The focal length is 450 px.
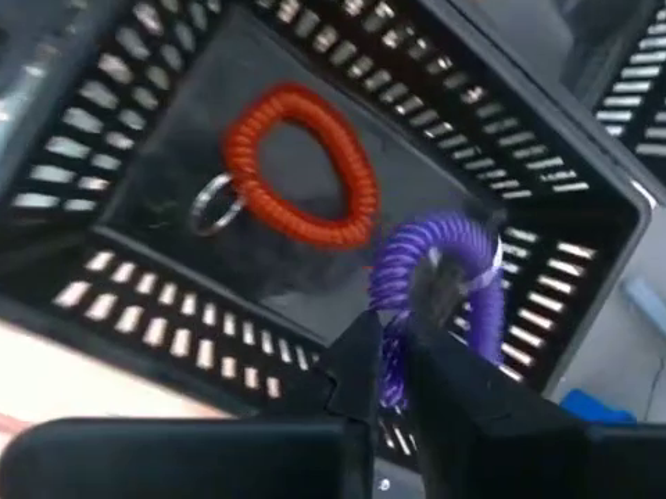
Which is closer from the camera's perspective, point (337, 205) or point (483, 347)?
point (483, 347)

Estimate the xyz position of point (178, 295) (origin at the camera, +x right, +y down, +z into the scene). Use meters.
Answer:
(-0.047, 0.014, 0.141)

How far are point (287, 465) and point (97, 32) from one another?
3.65 inches

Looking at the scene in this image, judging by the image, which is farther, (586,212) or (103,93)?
(586,212)

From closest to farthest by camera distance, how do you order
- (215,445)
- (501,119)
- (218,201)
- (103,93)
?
1. (215,445)
2. (103,93)
3. (501,119)
4. (218,201)

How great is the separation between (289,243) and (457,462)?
10.7cm

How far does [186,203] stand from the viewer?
5.89 inches

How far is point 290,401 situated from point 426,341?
32 mm

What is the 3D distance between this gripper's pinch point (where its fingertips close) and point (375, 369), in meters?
0.036

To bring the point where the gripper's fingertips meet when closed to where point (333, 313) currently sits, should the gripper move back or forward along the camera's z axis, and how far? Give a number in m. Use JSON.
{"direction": "forward", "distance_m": 0.066}

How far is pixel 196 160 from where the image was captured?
14.8 centimetres

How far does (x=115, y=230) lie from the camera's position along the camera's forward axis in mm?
145

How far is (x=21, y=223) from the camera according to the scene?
103 mm

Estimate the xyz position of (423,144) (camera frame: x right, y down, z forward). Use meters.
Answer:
(0.035, -0.040, 0.169)

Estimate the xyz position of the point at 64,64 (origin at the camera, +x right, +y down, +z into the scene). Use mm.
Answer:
(-52, -36, 89)

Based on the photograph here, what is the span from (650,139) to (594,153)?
5.3 centimetres

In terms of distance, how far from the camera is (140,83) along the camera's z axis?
0.392 ft

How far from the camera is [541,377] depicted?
143mm

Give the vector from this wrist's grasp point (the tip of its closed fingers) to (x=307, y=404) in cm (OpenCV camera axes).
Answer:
(-2.0, 0.2, -4.6)

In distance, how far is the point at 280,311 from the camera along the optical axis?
0.549 ft

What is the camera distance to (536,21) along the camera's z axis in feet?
0.561

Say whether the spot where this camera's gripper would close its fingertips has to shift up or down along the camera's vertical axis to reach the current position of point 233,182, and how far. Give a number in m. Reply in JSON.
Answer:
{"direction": "up", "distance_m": 0.041}

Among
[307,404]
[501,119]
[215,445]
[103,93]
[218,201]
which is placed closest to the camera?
[215,445]

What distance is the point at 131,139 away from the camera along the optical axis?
0.435ft

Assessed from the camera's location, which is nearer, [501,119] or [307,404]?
[307,404]

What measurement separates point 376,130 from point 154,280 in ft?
0.298

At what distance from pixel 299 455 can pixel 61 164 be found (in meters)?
0.099
